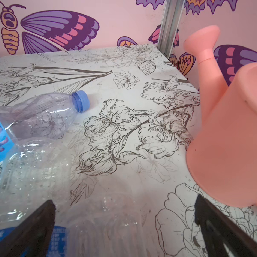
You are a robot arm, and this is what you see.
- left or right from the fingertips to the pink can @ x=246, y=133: right
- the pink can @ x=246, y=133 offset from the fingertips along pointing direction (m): 0.04
